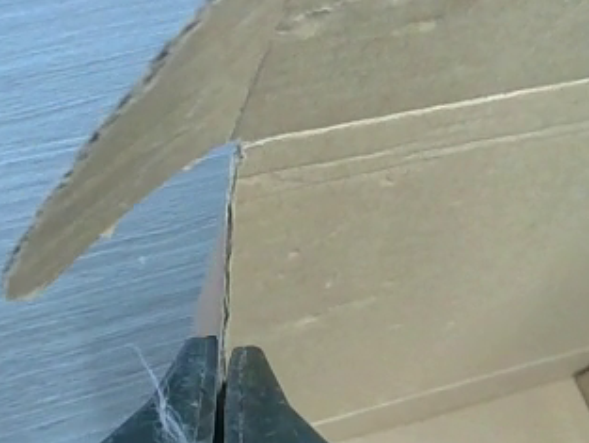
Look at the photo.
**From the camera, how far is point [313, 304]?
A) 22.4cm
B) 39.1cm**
A) 22.4cm

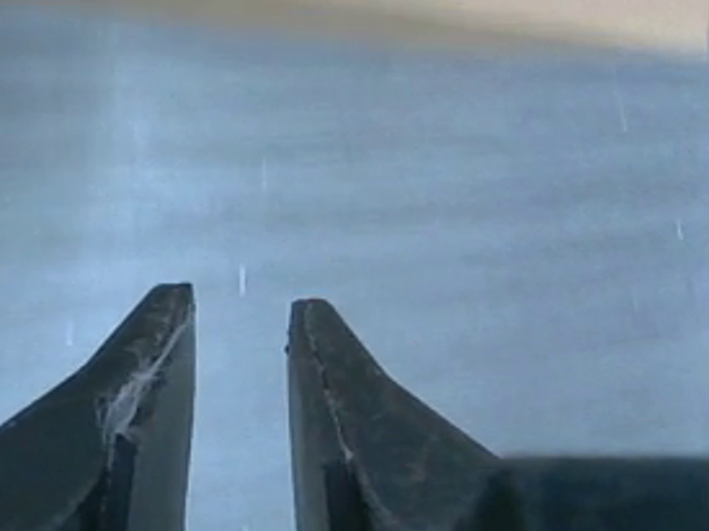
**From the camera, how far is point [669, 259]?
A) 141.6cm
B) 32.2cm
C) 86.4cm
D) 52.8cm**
B) 32.2cm

